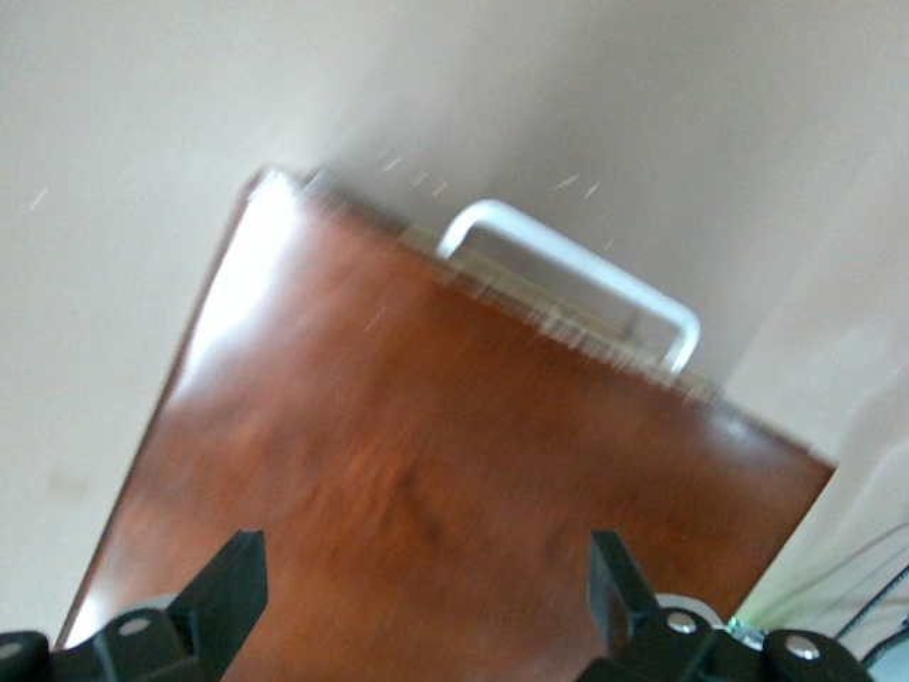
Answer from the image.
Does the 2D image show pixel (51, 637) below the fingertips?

Yes.

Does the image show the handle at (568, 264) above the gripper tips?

Yes.

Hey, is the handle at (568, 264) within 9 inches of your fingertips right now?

No.

